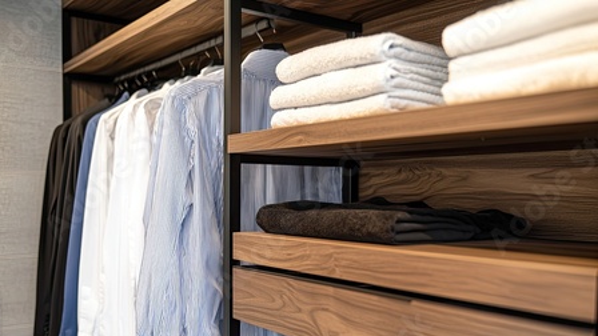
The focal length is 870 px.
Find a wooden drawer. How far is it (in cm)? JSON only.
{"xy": [445, 270], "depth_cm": 137.4}
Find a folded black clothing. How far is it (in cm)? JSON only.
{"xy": [385, 222], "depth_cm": 150.7}
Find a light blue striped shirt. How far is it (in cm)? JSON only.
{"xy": [200, 223], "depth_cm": 204.0}
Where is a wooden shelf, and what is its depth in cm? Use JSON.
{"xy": [437, 127], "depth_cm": 138.9}
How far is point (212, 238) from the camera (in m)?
2.061
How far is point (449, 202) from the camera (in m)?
1.906
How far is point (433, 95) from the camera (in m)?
1.606
